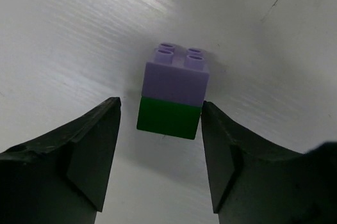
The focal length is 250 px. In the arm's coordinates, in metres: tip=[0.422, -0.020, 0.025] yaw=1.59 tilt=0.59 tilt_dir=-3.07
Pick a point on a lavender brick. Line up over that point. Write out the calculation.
Lavender brick: at (177, 78)
Going straight down, the gripper lands at: (159, 105)
Offset right in the image ≈ 0.010 m
Offset up in the image ≈ 0.023 m
Image right, in the arm's axes = (cos(yaw), sin(yaw)) = (cos(1.59), sin(1.59)) = (-0.019, 1.000)
Image up, in the arm's axes = (-sin(yaw), cos(yaw)) = (-1.000, -0.019)
Move = offset right × image right + offset up × image up = 0.010 × (-0.019, 1.000) + 0.023 × (-1.000, -0.019) = (-0.023, 0.010) m
Target = tip + move = (0.422, -0.020) + (-0.023, 0.010) = (0.399, -0.010) m
Length of the move = √((-0.023)² + 0.010²) = 0.025 m
Already lined up (within 0.02 m)? 0.025 ≥ 0.02, so no
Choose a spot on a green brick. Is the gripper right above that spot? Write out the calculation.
Green brick: at (169, 118)
Going straight down, the gripper lands at: (159, 105)
Offset right in the image ≈ 0.007 m
Offset up in the image ≈ 0.001 m
Image right, in the arm's axes = (cos(yaw), sin(yaw)) = (cos(1.59), sin(1.59)) = (-0.019, 1.000)
Image up, in the arm's axes = (-sin(yaw), cos(yaw)) = (-1.000, -0.019)
Move = offset right × image right + offset up × image up = 0.007 × (-0.019, 1.000) + 0.001 × (-1.000, -0.019) = (-0.001, 0.007) m
Target = tip + move = (0.422, -0.020) + (-0.001, 0.007) = (0.421, -0.013) m
Length of the move = √((-0.001)² + 0.007²) = 0.007 m
Lined up (within 0.02 m)? 0.007 < 0.02, so yes
